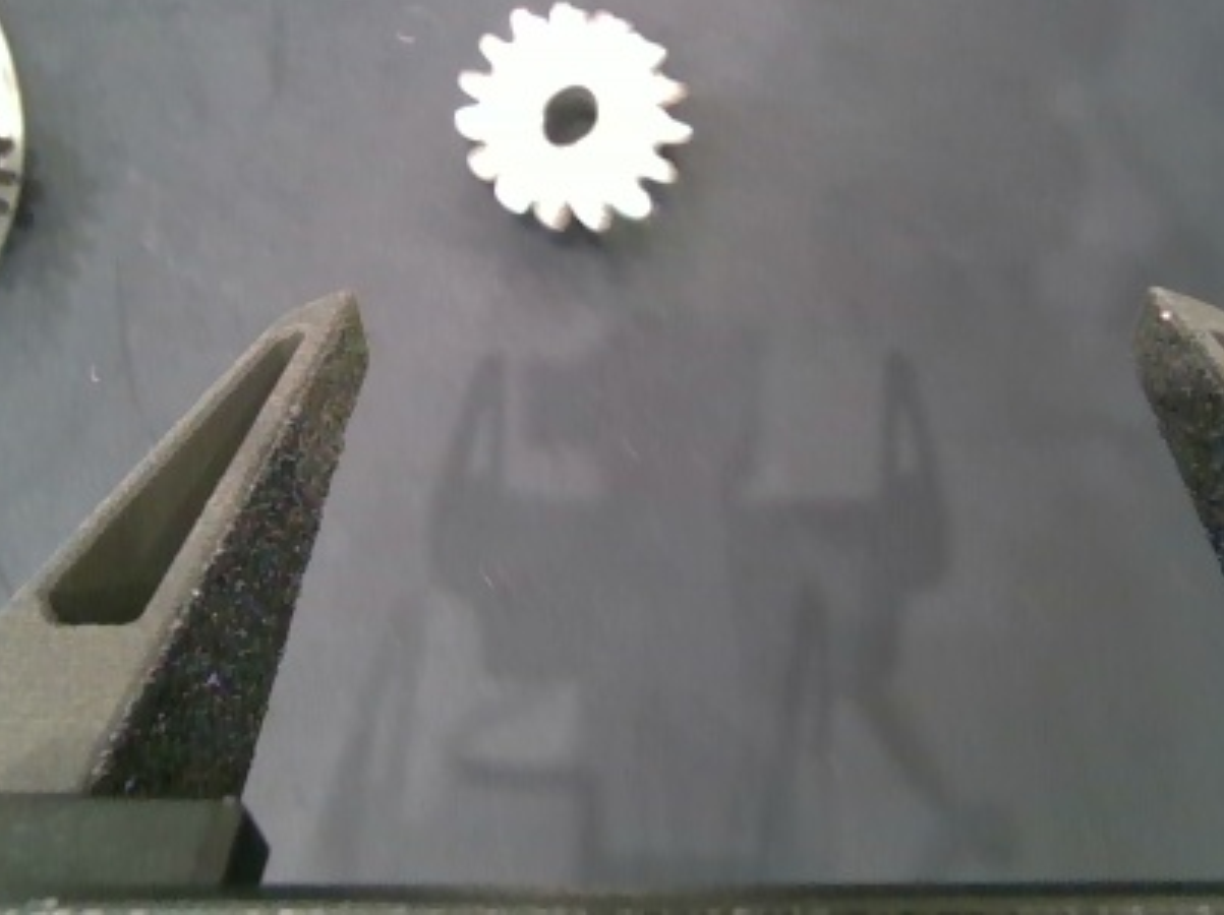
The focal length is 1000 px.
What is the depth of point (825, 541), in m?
0.257
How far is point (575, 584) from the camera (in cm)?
25.7
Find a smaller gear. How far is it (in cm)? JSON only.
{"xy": [566, 120], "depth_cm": 23.5}
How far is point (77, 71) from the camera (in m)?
0.252
